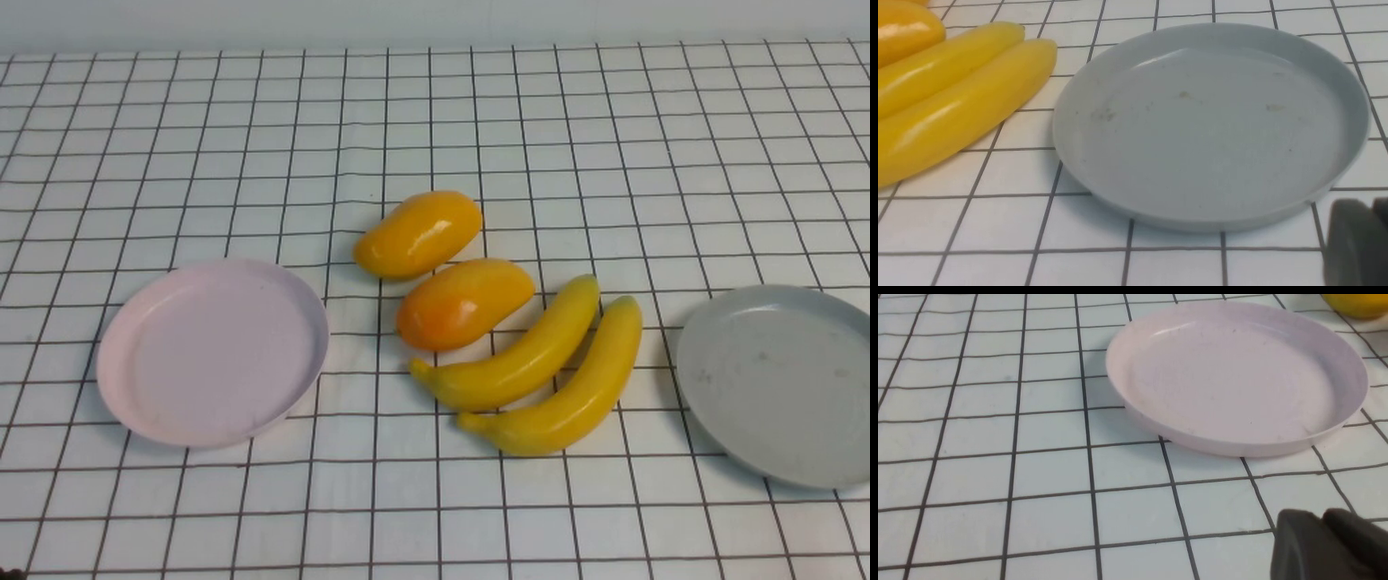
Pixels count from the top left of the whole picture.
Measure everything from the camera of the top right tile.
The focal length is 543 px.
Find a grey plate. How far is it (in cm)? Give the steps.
Location: (1210, 121)
Edge pixels: (1053, 128), (1368, 128)
Apparent span = 1368 − 1053 = 315 px
Actual span ≈ 18.7 cm
Distance = focal length × actual span / apparent span = 543 × 18.7 / 315 = 32.2 cm
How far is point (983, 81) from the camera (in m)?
0.359
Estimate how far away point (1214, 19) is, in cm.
45.5
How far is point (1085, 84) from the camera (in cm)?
37.6
